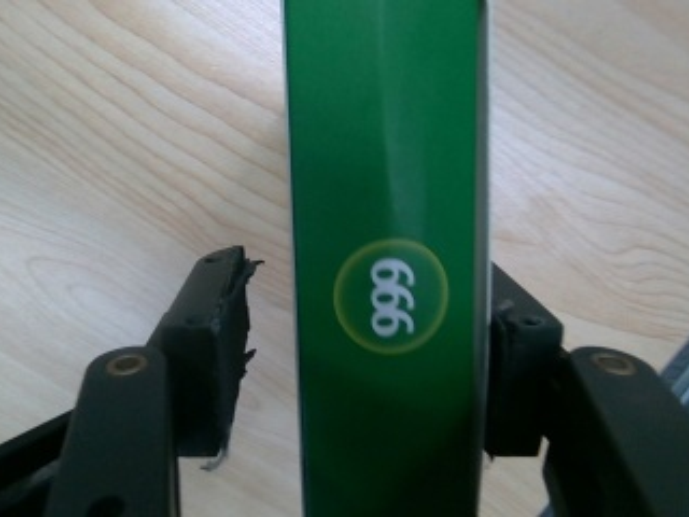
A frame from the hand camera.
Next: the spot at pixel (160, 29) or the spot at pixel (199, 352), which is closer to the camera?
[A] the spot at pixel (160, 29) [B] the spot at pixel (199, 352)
B

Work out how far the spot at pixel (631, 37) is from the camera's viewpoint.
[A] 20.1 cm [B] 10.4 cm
A

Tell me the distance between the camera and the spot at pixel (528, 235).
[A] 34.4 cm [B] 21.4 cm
B

